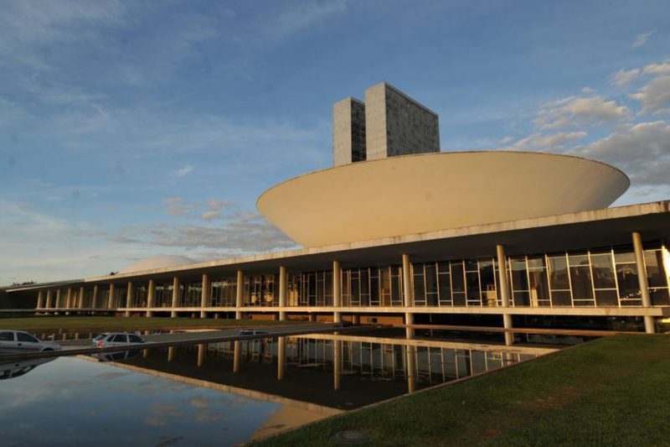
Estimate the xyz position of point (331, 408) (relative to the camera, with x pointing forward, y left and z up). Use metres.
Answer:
(9.15, 0.08, -3.95)

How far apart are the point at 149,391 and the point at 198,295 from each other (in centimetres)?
5905

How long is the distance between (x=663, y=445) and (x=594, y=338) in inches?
843

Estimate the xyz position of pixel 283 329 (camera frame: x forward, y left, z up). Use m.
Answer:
(31.80, 3.83, -7.86)

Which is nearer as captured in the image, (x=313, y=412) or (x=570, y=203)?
(x=313, y=412)

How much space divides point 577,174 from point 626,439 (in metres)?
31.6

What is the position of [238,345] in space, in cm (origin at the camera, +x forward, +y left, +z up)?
(2191, 496, -623)

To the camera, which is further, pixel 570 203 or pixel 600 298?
pixel 570 203

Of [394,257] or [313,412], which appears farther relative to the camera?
[394,257]

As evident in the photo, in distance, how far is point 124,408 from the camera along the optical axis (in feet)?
30.9

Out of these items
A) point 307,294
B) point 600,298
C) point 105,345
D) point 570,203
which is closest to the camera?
point 105,345

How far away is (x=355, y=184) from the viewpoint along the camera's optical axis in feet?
123

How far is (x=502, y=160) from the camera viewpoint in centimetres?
3253

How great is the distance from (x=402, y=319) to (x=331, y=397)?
32728 mm

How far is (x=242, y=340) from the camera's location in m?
24.2

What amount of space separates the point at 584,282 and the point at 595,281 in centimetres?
71

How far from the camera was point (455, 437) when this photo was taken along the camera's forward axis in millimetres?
6492

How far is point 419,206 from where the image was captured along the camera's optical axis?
3600 cm

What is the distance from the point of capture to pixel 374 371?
13.8 meters

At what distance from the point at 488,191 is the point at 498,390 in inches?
1037

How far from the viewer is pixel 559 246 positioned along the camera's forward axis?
30828 millimetres

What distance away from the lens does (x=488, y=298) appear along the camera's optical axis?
35062 millimetres

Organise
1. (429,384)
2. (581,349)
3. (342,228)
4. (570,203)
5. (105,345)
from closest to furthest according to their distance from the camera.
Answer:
(429,384)
(581,349)
(105,345)
(570,203)
(342,228)
